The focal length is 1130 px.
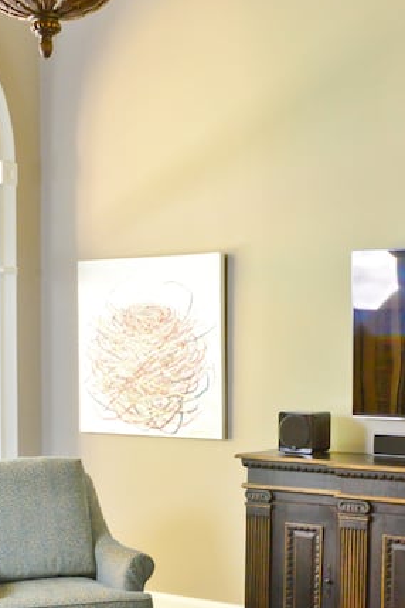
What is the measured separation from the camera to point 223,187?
569cm

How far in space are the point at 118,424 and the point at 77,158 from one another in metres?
1.48

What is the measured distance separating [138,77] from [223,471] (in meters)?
2.09

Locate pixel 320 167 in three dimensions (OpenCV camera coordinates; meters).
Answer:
(0.55, -0.63, 5.39)

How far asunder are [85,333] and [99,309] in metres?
0.16

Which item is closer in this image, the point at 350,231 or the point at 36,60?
the point at 350,231

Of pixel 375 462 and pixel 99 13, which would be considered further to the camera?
pixel 99 13

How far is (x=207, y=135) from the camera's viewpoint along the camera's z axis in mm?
5764

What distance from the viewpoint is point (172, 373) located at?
5772 millimetres

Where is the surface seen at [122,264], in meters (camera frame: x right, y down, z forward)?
(-0.42, -0.20, 6.00)

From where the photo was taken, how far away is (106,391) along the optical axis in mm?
6034

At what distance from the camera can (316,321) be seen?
17.5 feet

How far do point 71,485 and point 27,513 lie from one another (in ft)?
0.90

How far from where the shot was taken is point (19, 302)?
20.6ft

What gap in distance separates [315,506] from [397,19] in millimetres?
2199

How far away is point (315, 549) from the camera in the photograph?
4815mm

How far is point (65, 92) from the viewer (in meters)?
6.37

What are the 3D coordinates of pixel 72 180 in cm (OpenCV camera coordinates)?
(-71, -67, 631)

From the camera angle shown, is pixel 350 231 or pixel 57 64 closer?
pixel 350 231

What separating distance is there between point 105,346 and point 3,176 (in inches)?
42.3

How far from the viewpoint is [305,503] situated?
15.9ft
